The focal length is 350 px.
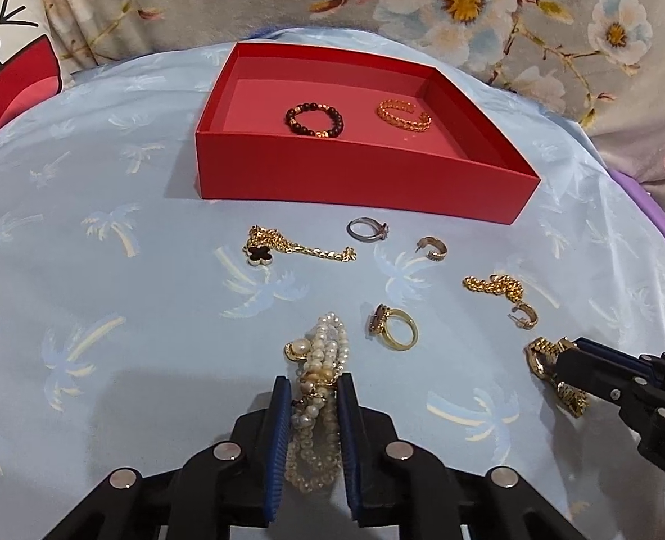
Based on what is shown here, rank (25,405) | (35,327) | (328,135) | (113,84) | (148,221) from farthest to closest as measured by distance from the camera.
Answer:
(113,84) → (328,135) → (148,221) → (35,327) → (25,405)

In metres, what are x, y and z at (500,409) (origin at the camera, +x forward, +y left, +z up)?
(0.139, -0.079, -0.063)

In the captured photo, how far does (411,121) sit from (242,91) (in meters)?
0.182

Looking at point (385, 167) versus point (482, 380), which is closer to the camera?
point (482, 380)

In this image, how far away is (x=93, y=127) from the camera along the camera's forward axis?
26.3cm

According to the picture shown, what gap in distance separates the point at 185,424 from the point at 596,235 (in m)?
0.394

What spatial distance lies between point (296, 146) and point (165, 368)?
135 mm

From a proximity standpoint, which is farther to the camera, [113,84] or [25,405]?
[113,84]

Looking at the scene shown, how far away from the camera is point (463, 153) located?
319 millimetres

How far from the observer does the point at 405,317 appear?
0.165 m

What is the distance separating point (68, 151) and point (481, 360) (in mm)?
353

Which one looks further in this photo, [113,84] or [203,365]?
[113,84]

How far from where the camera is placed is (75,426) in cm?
9.6

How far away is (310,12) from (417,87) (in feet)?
0.645

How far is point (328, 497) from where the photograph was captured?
0.102m

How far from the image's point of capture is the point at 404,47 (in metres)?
0.426

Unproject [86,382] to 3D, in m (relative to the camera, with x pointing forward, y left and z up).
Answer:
(0.110, 0.101, -0.045)

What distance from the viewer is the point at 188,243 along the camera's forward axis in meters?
0.176

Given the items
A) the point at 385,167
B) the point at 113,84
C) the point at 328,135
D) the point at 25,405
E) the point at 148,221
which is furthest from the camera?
the point at 113,84

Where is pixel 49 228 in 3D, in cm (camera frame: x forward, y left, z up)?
(16.4, 17.9, 3.1)

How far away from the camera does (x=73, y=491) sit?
7.8 centimetres

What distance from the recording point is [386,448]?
0.244 ft

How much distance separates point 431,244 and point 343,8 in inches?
15.93
